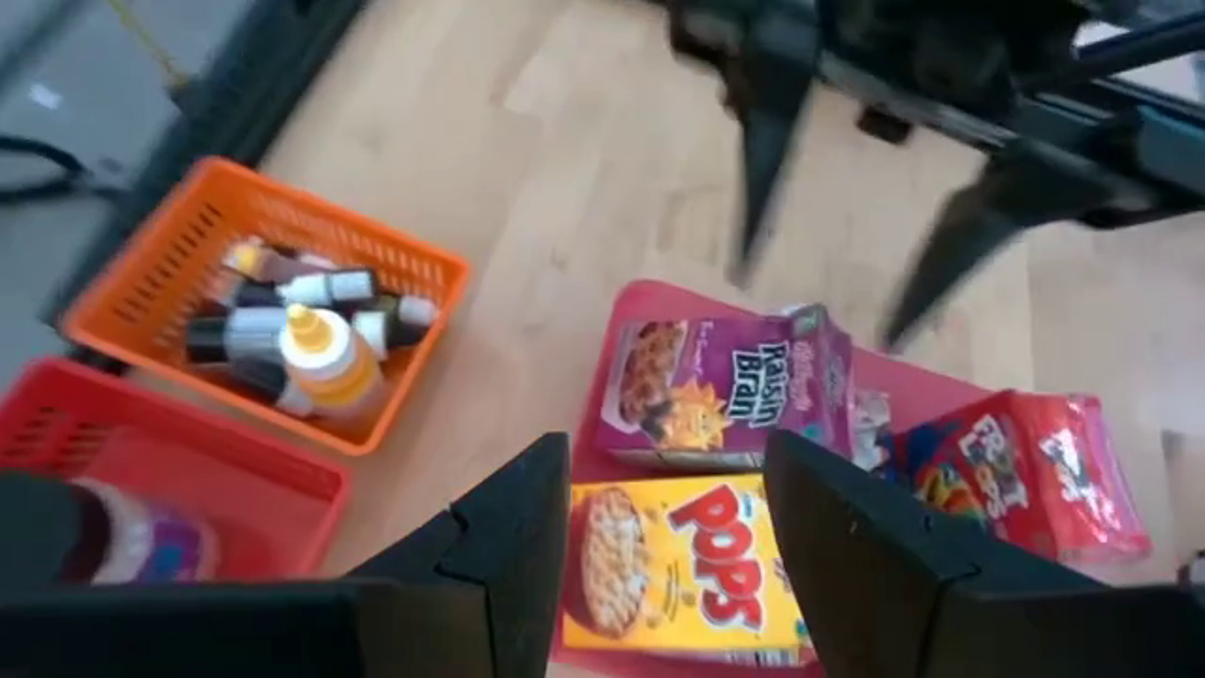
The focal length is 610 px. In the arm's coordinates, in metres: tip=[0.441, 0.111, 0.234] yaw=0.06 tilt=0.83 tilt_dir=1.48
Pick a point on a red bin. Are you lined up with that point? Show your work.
Red bin: pixel (130, 462)
Spot straight below the gripper: (553, 582)
Offset right in the image ≈ -0.215 m
Offset up in the image ≈ 0.051 m
Image right, in the arm's axes = (cos(yaw), sin(yaw)) = (cos(0.06), sin(0.06)) = (0.998, 0.060)
Image up, in the arm's axes = (-sin(yaw), cos(yaw)) = (-0.060, 0.998)
Move = offset right × image right + offset up × image up = -0.215 × (0.998, 0.060) + 0.051 × (-0.060, 0.998) = (-0.218, 0.038) m
New position = tip + move = (0.441, 0.111) + (-0.218, 0.038) = (0.223, 0.149) m
Distance to move = √((-0.218)² + 0.038²) = 0.221 m
Lined up (within 0.02 m)? 0.221 ≥ 0.02, so no
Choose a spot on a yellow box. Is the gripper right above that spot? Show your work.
Yellow box: pixel (680, 564)
Spot straight below the gripper: (553, 582)
Offset right in the image ≈ 0.050 m
Offset up in the image ≈ 0.003 m
Image right, in the arm's axes = (cos(yaw), sin(yaw)) = (cos(0.06), sin(0.06)) = (0.998, 0.060)
Image up, in the arm's axes = (-sin(yaw), cos(yaw)) = (-0.060, 0.998)
Move = offset right × image right + offset up × image up = 0.050 × (0.998, 0.060) + 0.003 × (-0.060, 0.998) = (0.050, 0.006) m
New position = tip + move = (0.441, 0.111) + (0.050, 0.006) = (0.491, 0.117) m
Distance to move = √(0.050² + 0.006²) = 0.050 m
Lined up (within 0.02 m)? 0.050 ≥ 0.02, so no
